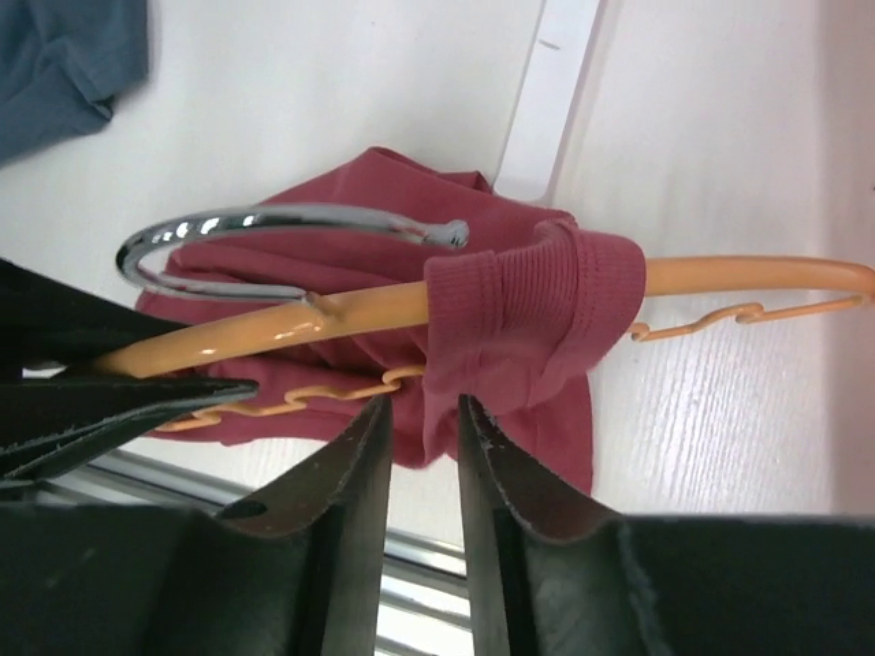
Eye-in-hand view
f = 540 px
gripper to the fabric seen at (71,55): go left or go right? The answer is left.
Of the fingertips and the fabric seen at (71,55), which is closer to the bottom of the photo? The fingertips are closer to the bottom edge than the fabric seen at (71,55).
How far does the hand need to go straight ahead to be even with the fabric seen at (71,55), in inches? 12.3 inches ahead.
